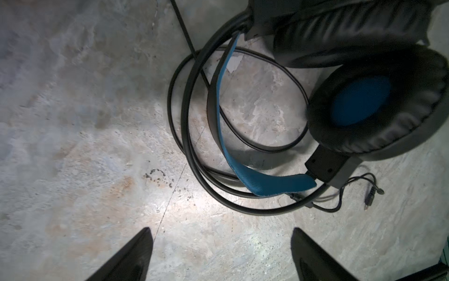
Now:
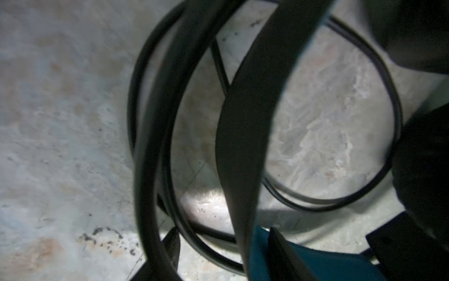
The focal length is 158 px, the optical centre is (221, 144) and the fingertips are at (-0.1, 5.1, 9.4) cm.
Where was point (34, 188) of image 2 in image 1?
[125, 147]
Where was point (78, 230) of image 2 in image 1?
[143, 171]
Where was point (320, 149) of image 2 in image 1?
[265, 115]
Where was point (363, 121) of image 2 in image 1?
[285, 98]
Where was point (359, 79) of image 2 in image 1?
[275, 76]
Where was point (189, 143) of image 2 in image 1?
[195, 117]
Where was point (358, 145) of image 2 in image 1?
[286, 111]
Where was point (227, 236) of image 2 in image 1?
[222, 172]
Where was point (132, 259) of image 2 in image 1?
[170, 190]
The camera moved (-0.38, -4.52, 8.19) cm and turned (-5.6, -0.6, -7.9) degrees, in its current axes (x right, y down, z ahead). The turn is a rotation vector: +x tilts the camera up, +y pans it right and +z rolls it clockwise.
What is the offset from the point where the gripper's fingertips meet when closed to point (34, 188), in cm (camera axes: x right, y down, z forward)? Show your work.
In image 1: (125, 147)
Lens distortion: small
Without the rotation = (125, 147) rotated by (5.6, 0.6, 7.9) degrees = (128, 118)
Parallax in x = 128 − 34 = 94 px
Pixels from centre = 128 − 221 = -93 px
Depth = (focal length × move right − pixels from centre × move ahead) ÷ parallax = (158 × (-0.38) − (-93) × 8.19) ÷ 94 = (-60.04 − (-761.67)) ÷ 94 = 701.63 ÷ 94 = 7.5 cm
Right of the camera ≈ -8.9 cm
Down from the camera ≈ 1.9 cm
Offset = (right, down, depth) − fingertips = (-8.9, 1.9, 7.5) − (-0.1, 5.1, 9.4) = (-8.8, -3.2, -1.9) cm
Between the fingers? no
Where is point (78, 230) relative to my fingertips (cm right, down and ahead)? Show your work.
In image 1: (143, 171)
Lens distortion: small
Without the rotation = (143, 171) rotated by (5.6, 0.6, 7.9) degrees = (144, 145)
Parallax in y = 145 − 230 = -85 px
Pixels from centre = 145 − 144 = 1 px
Depth = (focal length × move down − pixels from centre × move ahead) ÷ parallax = (158 × (-4.52) − 1 × 8.19) ÷ (-85) = (-714.16 − 8.19) ÷ (-85) = -722.35 ÷ (-85) = 8.5 cm
Right of the camera ≈ -7.7 cm
Down from the camera ≈ 4.3 cm
Offset = (right, down, depth) − fingertips = (-7.7, 4.3, 8.5) − (-0.1, 5.1, 9.4) = (-7.6, -0.8, -0.9) cm
Between the fingers? no
